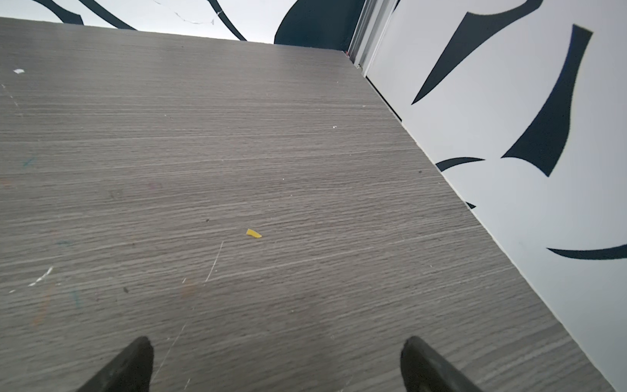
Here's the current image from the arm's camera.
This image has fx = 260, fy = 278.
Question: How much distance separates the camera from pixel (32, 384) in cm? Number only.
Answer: 9.7

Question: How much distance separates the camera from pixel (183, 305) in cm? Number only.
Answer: 13.7

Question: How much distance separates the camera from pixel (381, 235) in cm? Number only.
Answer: 21.8

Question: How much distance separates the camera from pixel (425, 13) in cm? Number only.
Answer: 37.8

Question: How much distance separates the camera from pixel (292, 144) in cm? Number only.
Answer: 25.9

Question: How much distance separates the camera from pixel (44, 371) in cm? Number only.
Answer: 10.0

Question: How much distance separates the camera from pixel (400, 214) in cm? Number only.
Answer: 24.1

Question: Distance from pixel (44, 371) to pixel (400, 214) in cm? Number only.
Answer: 25.1

